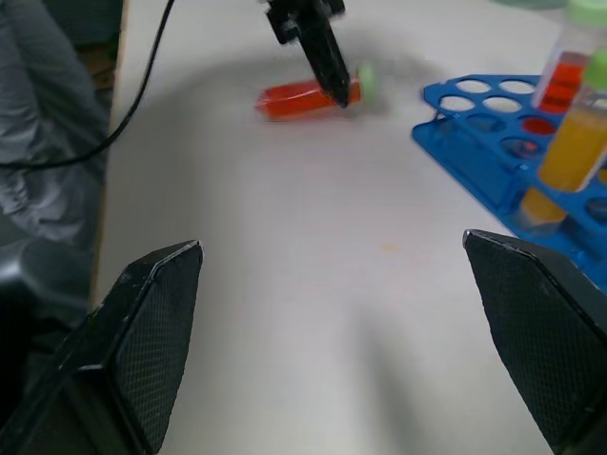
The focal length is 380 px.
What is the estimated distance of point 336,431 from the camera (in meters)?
0.184

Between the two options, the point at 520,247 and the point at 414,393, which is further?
the point at 414,393

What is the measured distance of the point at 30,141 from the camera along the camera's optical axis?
35.08 inches

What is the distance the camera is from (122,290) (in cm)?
6.7

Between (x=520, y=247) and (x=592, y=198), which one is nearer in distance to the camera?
(x=520, y=247)

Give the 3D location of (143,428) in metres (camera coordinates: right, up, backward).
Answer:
(-0.027, -0.034, -0.062)

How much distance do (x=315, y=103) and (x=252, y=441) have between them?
0.961 feet

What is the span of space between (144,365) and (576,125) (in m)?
0.250

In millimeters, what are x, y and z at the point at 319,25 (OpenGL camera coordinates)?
(13, 167, -309)

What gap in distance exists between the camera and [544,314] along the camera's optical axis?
70 millimetres

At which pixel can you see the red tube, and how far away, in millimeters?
(304,98), 361 millimeters

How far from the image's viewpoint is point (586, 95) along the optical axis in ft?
0.670

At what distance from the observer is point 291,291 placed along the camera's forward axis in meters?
0.241

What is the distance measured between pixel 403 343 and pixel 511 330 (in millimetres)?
140

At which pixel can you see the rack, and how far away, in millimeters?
[495, 142], 270 millimeters

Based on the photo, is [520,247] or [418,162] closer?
[520,247]

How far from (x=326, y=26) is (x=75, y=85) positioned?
0.941 metres

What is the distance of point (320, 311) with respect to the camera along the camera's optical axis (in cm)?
23.0

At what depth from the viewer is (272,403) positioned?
0.195m
